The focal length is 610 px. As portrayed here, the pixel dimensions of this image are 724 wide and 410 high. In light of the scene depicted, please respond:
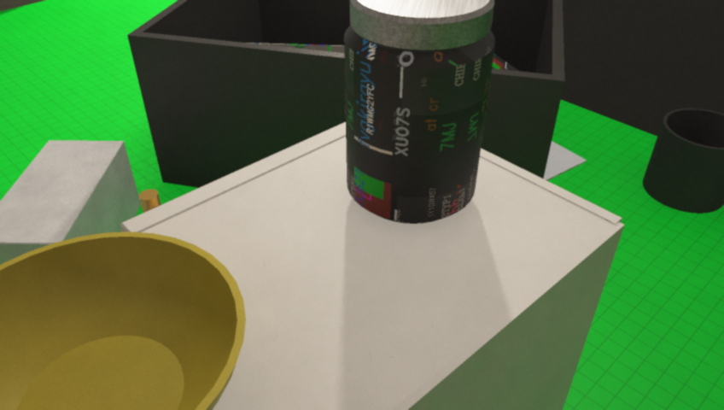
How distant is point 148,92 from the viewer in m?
0.613

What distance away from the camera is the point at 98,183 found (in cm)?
54.5

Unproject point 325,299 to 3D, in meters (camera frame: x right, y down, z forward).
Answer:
(-0.016, 0.042, 0.274)

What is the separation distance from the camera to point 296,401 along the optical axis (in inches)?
9.10

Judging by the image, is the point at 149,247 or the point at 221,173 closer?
the point at 149,247

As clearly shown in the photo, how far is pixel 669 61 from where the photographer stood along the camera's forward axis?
3.430 ft

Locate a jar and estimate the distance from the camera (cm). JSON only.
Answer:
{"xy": [416, 104], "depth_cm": 26.8}

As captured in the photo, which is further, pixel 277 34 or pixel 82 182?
pixel 277 34

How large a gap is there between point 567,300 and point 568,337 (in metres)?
0.044

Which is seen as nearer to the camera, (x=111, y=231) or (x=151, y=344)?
(x=151, y=344)

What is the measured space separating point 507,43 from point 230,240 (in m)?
0.590

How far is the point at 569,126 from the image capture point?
30.70 inches

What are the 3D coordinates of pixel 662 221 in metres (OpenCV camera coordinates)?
(0.308, 0.017, 0.627)

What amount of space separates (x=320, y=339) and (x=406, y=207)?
82 millimetres

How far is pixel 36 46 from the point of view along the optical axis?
38.67 inches

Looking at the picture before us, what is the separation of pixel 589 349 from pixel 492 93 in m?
0.226

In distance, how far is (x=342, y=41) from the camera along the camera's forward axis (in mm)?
843

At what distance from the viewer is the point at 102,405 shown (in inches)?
8.87
